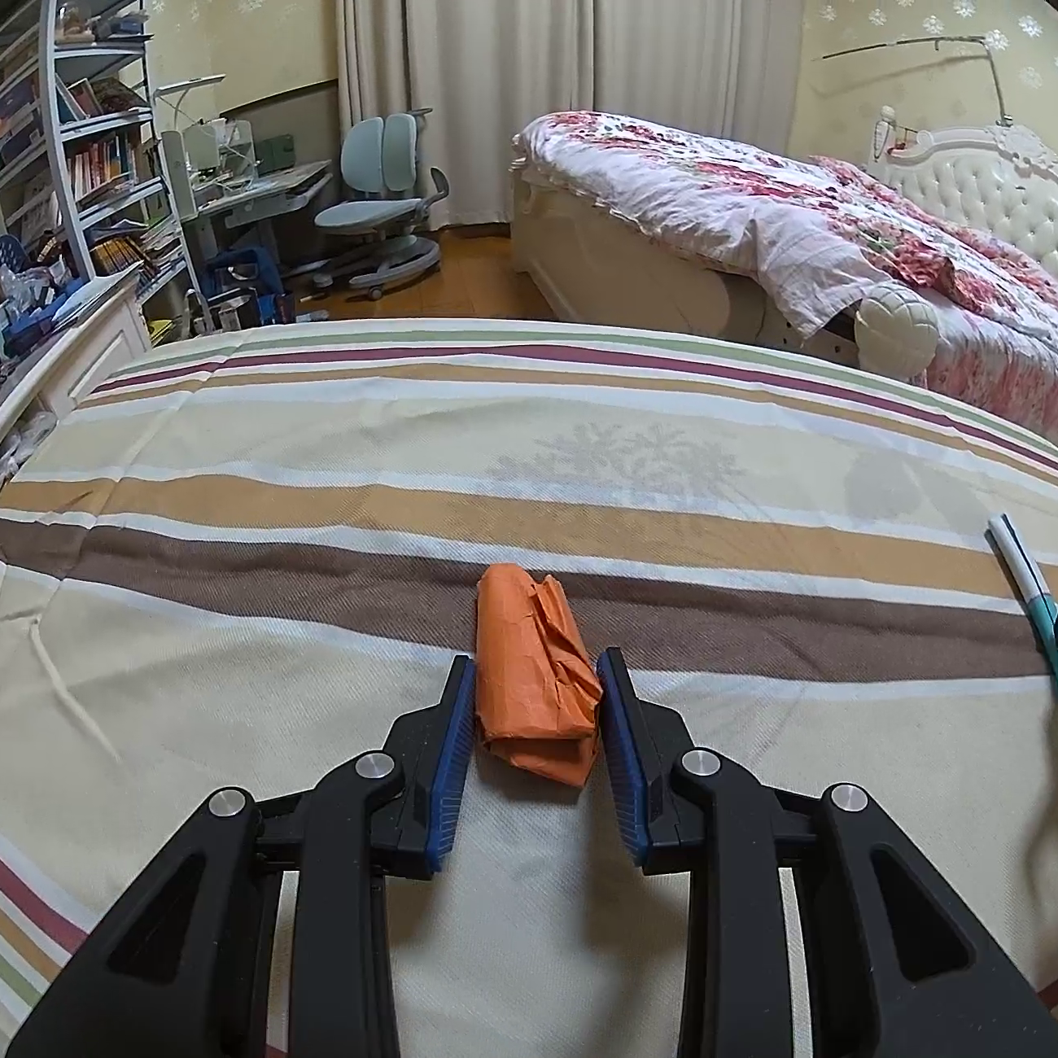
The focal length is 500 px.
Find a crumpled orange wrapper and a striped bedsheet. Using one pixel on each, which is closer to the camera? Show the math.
Crumpled orange wrapper: pixel (534, 680), depth ≈ 10.7 cm
Striped bedsheet: pixel (286, 522), depth ≈ 15.8 cm
Compare the depths: 10.7 < 15.8
Closer to the camera: crumpled orange wrapper
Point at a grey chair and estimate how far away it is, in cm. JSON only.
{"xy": [379, 212], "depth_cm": 157.5}
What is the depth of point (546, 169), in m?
1.09
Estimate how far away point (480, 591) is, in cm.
13.0
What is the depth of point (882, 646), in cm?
12.5
